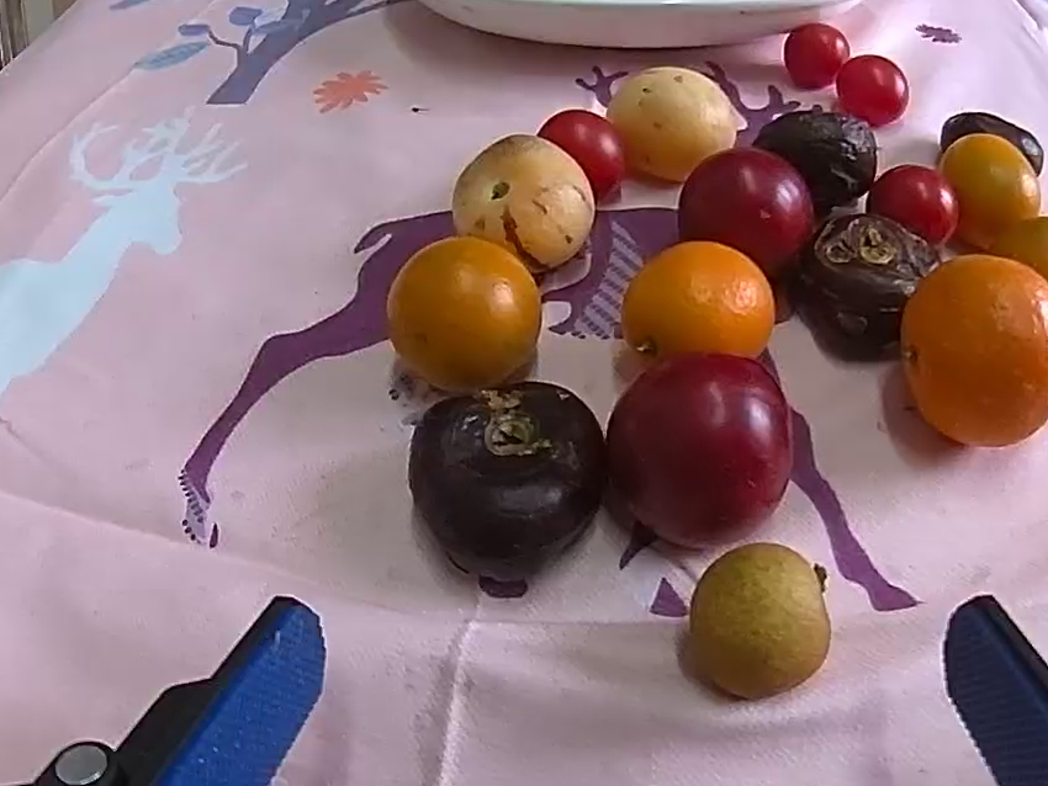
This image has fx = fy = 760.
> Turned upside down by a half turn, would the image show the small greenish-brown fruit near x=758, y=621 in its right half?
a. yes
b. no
b
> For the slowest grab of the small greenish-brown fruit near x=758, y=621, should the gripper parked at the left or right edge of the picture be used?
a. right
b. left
b
